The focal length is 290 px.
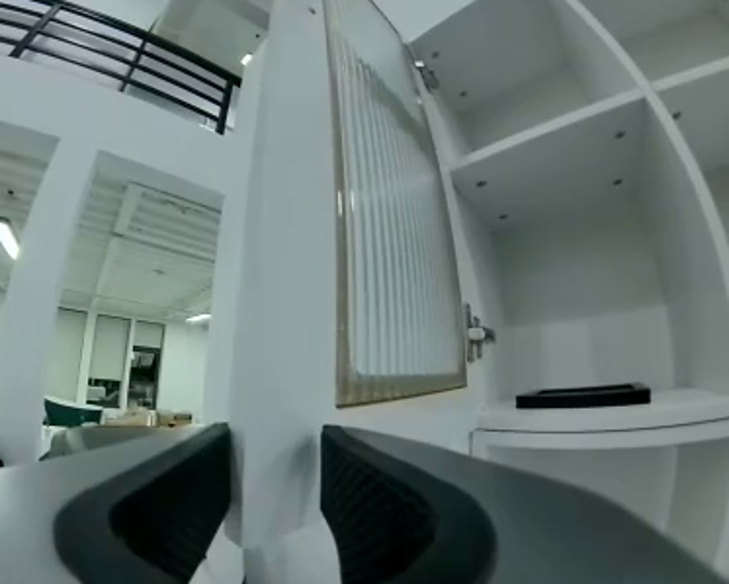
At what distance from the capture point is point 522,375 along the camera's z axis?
1.650ft

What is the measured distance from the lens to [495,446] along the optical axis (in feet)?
1.018

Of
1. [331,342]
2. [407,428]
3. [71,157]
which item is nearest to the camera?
[331,342]

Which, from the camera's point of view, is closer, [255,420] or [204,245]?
[255,420]

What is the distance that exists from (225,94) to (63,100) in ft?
4.390

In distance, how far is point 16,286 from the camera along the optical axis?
690 millimetres

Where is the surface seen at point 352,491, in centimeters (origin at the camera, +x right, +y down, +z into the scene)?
(-0.1, 5.8, 7.8)

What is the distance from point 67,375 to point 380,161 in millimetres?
5900

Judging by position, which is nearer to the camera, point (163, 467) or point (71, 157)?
point (163, 467)

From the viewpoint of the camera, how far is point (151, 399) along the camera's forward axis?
176.32 inches

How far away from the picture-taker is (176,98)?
63.43 inches

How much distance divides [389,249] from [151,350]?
6063mm

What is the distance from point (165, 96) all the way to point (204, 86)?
16.20 inches

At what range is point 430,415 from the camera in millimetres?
213

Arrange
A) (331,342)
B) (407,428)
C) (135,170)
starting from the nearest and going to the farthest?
(331,342) → (407,428) → (135,170)

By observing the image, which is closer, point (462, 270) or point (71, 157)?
point (462, 270)

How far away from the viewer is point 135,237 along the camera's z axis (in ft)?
7.172

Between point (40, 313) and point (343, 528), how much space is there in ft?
4.989

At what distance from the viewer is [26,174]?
1.152 meters

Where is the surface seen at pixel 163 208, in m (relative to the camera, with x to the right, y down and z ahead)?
(-1.524, -0.669, 1.877)

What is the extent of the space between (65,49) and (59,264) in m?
1.637

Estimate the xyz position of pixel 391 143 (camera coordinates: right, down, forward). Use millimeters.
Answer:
(25, -115, 223)

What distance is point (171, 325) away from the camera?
489.0 centimetres
